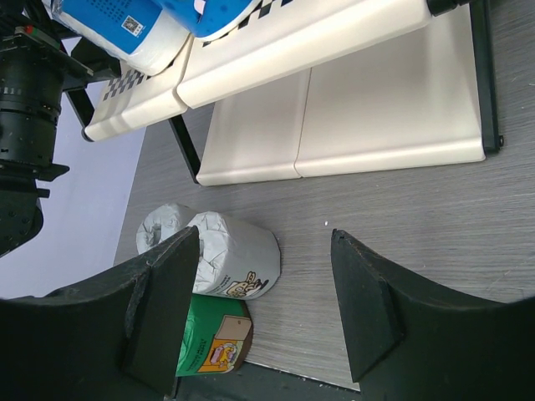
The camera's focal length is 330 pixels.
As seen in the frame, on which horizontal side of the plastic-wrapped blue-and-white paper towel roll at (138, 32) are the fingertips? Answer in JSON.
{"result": "right"}
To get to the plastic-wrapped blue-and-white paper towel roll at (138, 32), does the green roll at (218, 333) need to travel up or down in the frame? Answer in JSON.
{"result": "up"}
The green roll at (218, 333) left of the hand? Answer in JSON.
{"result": true}
